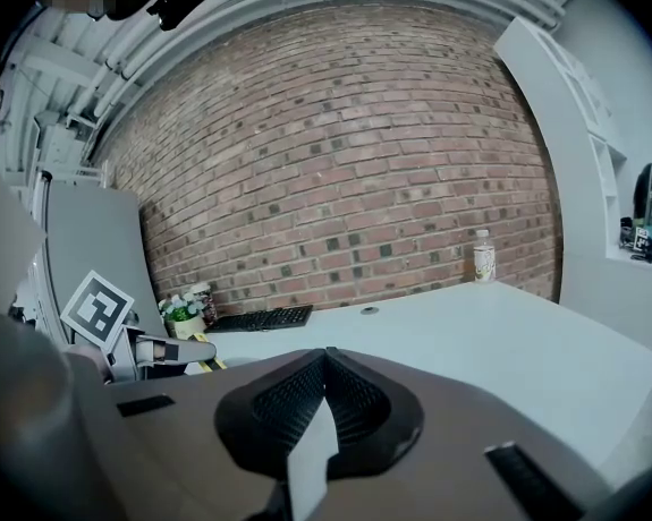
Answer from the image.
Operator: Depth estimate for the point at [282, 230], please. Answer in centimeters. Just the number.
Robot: 60.8
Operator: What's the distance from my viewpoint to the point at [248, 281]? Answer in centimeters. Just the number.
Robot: 65.2
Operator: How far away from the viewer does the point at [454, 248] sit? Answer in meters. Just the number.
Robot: 0.538
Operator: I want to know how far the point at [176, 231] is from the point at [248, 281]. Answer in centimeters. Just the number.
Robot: 46.7
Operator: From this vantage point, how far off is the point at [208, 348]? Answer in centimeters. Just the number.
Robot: 18.8
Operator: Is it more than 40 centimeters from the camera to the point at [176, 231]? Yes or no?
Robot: Yes.
